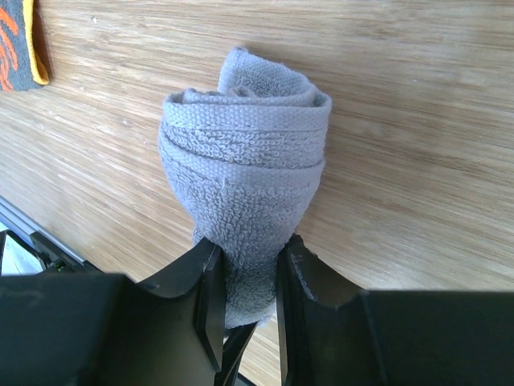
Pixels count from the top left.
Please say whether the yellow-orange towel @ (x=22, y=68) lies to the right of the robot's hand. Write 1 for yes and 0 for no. 0
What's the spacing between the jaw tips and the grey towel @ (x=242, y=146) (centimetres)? 6.3
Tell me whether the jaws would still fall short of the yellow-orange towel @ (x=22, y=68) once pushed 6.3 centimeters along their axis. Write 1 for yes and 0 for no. 1
